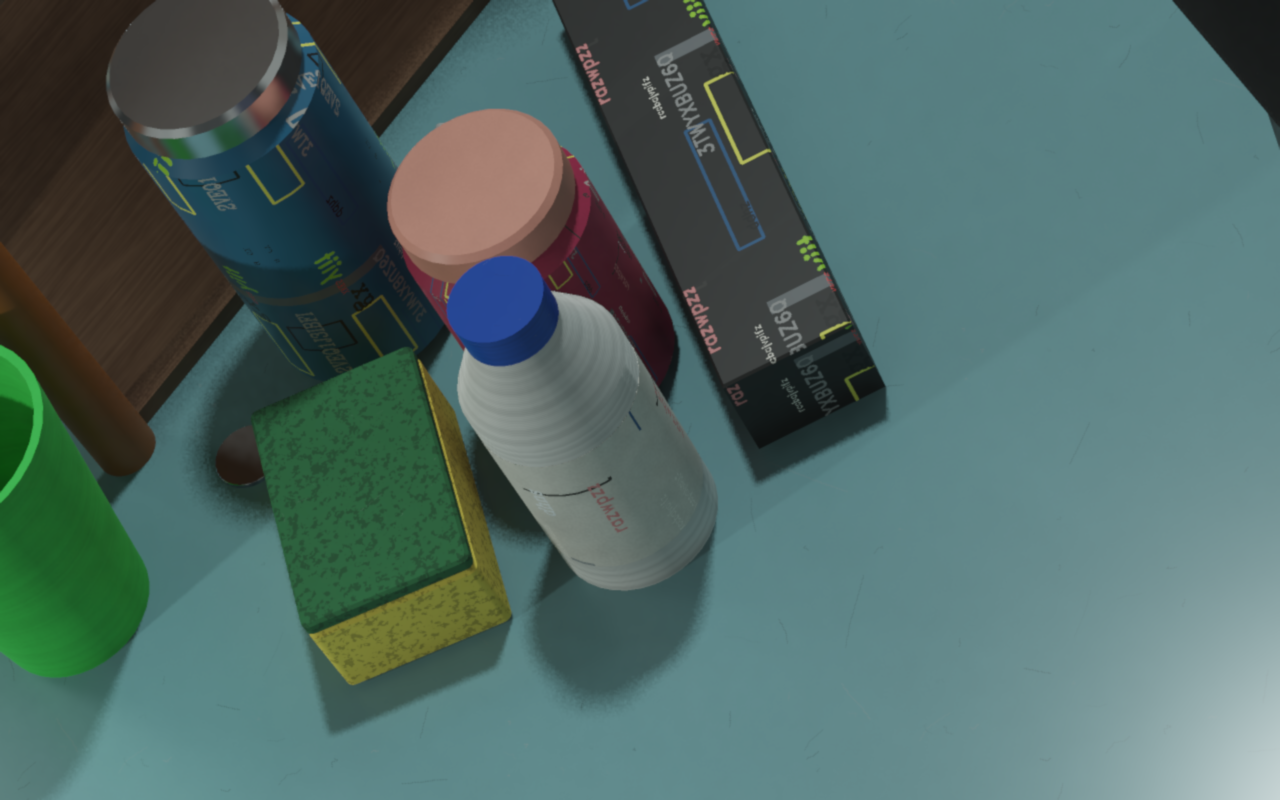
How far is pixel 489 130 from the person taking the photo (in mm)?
1342

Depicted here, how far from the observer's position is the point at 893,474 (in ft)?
4.44

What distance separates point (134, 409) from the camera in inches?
57.05

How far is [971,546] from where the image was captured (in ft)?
4.37

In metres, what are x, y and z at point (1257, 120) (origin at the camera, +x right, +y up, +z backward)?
(0.193, 0.087, -1.379)

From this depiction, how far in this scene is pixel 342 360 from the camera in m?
1.43

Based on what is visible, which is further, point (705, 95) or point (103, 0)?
point (103, 0)

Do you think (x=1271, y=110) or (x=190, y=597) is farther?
(x=190, y=597)

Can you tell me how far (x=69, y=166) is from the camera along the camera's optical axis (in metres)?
1.53

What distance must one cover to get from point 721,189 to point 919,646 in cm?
16.6

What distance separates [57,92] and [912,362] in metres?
0.35

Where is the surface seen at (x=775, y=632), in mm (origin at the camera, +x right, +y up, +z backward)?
(41, -70, -1338)

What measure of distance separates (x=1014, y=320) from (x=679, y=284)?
0.343 feet

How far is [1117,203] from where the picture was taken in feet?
4.53

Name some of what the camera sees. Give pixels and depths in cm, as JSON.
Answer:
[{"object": "bottle", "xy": [579, 427], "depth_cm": 129.3}, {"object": "jar", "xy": [272, 176], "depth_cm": 134.9}]

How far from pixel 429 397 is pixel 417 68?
0.16m

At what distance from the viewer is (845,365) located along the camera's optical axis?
135.7 cm

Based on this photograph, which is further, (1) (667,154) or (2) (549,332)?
(1) (667,154)
